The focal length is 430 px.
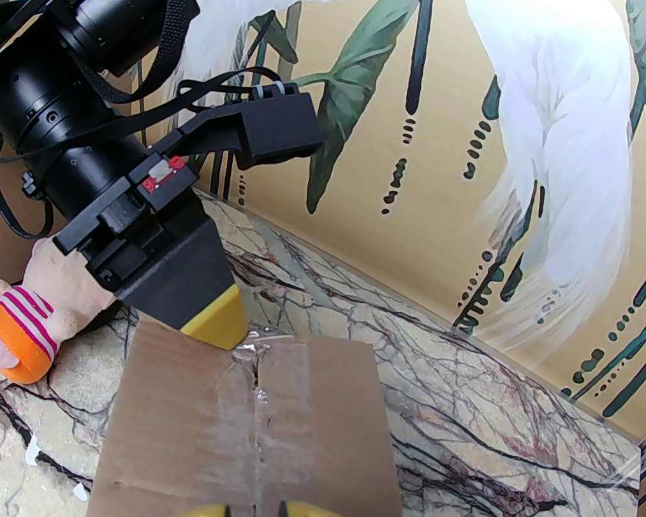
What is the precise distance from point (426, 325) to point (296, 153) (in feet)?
1.204

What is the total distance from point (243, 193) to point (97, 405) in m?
0.419

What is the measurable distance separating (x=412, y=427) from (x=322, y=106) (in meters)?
0.402

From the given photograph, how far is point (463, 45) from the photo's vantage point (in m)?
0.419

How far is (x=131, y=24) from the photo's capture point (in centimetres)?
16.7

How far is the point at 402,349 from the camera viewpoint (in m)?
0.489

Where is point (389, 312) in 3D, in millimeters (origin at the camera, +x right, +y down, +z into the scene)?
(85, 67, 535)

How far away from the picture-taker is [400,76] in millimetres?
473

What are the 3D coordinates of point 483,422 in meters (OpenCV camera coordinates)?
(0.185, 0.178, 0.425)

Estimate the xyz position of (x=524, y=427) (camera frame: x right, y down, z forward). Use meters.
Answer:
(0.246, 0.193, 0.430)

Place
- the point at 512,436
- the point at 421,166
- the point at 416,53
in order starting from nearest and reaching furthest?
the point at 512,436 < the point at 416,53 < the point at 421,166

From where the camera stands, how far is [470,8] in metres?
0.394

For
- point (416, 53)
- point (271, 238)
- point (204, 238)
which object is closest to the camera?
point (204, 238)

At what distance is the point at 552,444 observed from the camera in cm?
41.5

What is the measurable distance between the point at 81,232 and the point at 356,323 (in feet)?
1.262

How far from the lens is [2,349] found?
267mm

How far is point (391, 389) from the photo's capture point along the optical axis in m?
0.436

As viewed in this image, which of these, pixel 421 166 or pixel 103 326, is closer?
pixel 103 326

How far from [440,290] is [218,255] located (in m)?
0.421

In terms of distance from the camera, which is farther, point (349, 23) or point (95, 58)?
point (349, 23)

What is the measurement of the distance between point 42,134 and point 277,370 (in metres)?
0.167

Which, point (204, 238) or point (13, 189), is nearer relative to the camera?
point (204, 238)

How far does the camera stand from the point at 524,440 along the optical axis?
41.5cm
